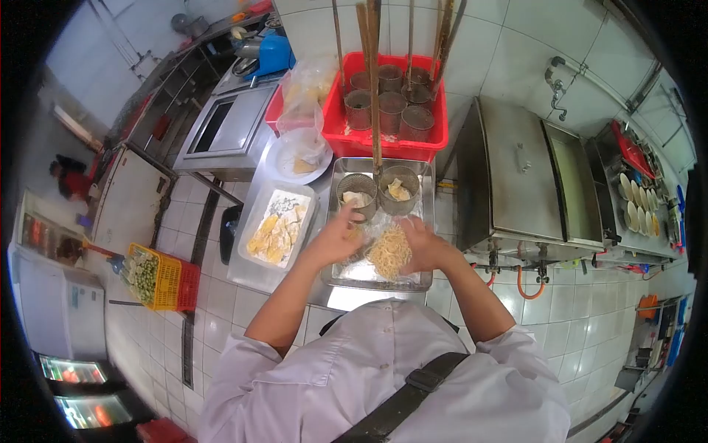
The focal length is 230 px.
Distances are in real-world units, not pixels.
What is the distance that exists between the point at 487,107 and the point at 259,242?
0.955 m

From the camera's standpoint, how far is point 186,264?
138.6cm

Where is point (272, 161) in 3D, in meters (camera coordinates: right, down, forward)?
(-0.272, -0.192, 0.688)

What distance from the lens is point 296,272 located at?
0.385 metres

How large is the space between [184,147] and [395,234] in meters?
1.056

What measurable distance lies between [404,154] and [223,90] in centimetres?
105.0

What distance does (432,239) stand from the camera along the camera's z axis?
423 mm

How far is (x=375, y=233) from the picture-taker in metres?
0.613

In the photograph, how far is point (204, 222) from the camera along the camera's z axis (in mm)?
1683

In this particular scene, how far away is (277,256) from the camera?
0.611 metres

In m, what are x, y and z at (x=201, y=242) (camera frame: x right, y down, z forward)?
(-1.332, 0.190, 1.627)

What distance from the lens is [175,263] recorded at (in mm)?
1273

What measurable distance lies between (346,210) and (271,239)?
0.905ft

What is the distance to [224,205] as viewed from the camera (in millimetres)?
1632

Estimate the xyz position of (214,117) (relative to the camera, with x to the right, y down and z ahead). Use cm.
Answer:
(-71.1, -51.9, 89.2)

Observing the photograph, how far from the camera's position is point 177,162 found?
0.810 metres
